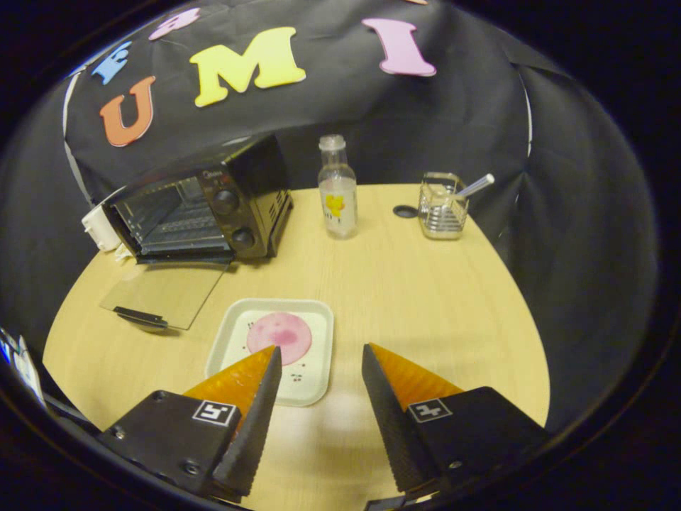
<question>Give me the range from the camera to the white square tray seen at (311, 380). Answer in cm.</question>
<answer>~21.3 cm.</answer>
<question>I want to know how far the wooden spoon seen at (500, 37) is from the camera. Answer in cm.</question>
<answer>I don't see the wooden spoon anywhere in the frame.</answer>
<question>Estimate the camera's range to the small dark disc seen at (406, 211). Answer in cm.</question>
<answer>~46.4 cm.</answer>
